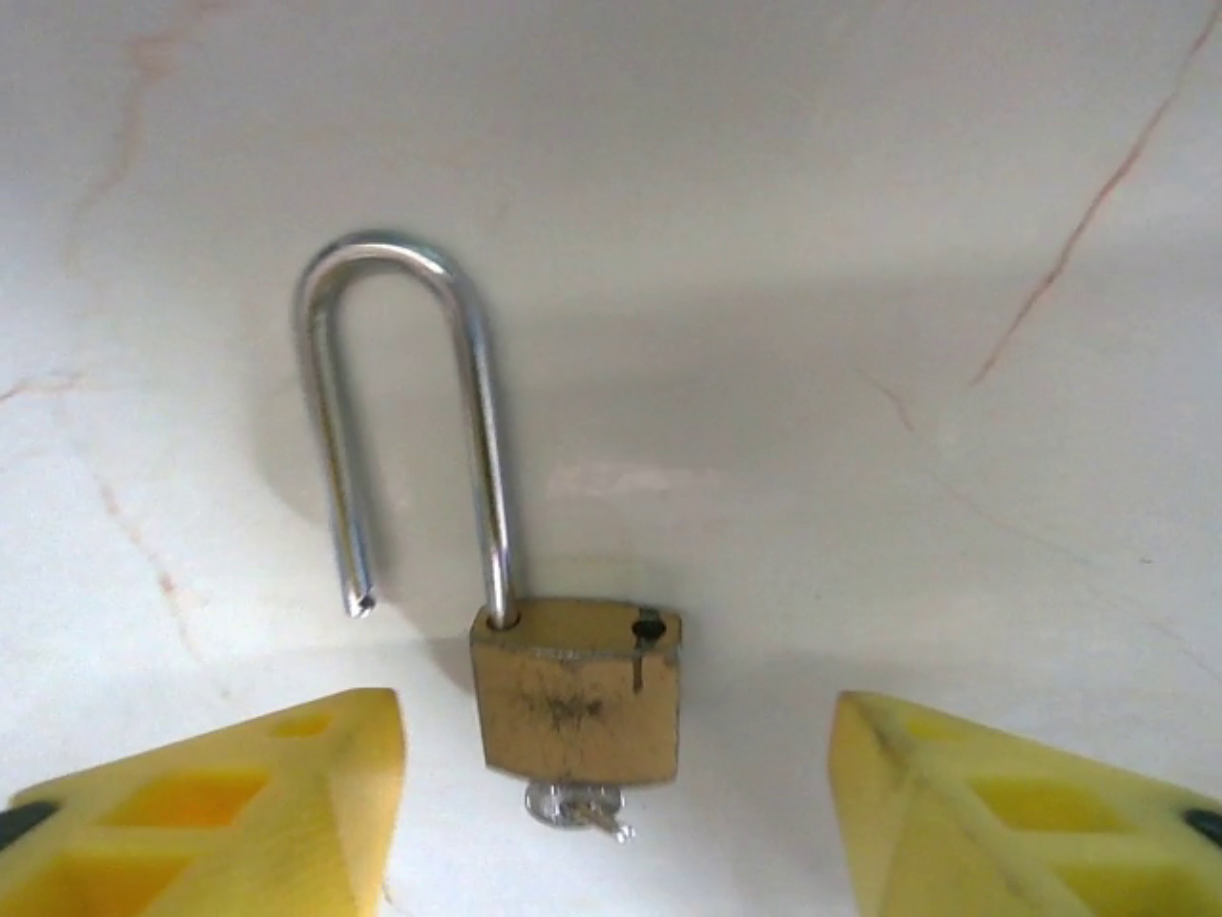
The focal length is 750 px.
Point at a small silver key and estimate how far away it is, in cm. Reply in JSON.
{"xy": [579, 807], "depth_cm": 12.1}
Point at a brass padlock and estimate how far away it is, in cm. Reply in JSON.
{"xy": [575, 686], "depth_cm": 10.4}
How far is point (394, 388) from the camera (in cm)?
9.9
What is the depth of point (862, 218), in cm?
8.5
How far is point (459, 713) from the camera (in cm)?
12.7
